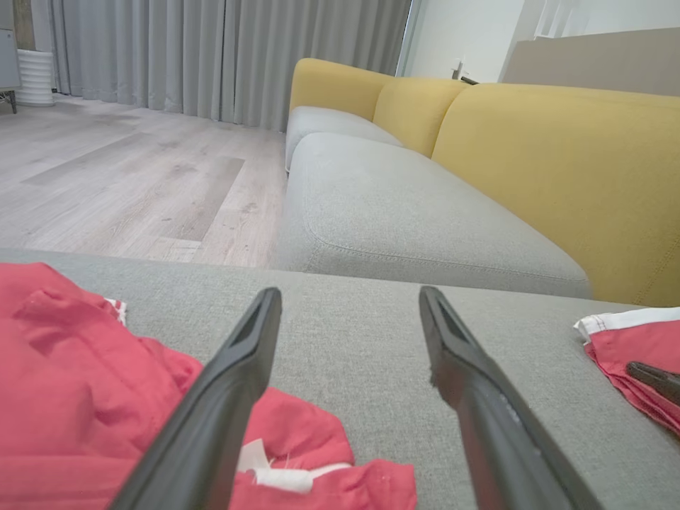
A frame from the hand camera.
Q1. How much extra distance from the camera does the spot at pixel column 195, row 317 have compared with the crumpled garment located at column 1, row 368?
A1. The spot at pixel column 195, row 317 is farther by 13.8 centimeters.

Q2. What's the depth of the spot at pixel column 302, row 280 in this frame?
A2. Estimated at 33.2 centimeters.

Q3. How much further from the lens than the spot at pixel column 535, row 40 is the spot at pixel column 121, row 29?
A3. That's about 140.2 centimeters.

